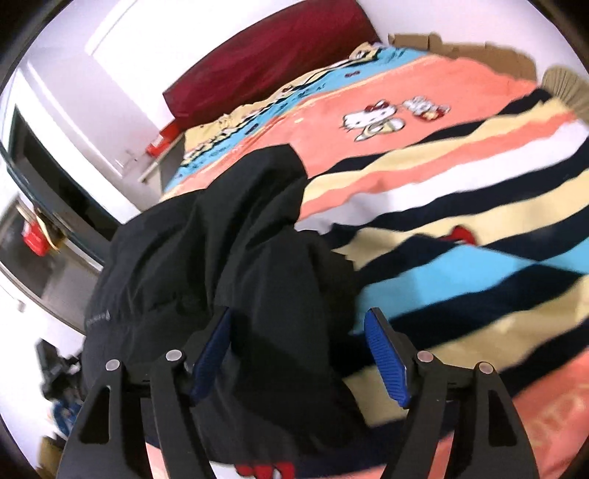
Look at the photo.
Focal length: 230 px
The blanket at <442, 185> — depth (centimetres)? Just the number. 23.8
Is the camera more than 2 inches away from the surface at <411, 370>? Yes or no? yes
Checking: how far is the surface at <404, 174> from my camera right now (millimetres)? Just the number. 288
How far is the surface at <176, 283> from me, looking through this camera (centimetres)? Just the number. 14.8
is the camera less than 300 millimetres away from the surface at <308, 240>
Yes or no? yes
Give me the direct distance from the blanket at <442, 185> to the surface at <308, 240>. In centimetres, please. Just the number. 21.1
